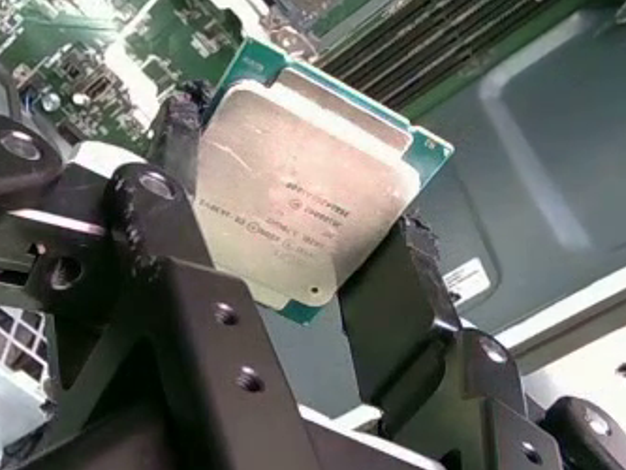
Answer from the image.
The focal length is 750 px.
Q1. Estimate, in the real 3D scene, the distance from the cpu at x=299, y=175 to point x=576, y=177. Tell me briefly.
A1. About 14.7 cm apart.

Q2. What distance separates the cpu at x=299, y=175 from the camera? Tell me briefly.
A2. 14.2 cm from the camera.

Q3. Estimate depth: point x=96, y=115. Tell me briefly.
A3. The depth is 32.9 cm.

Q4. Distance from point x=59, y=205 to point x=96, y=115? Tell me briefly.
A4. That's roughly 23.2 cm.

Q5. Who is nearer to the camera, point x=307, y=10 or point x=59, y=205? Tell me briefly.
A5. Point x=59, y=205 is in front.

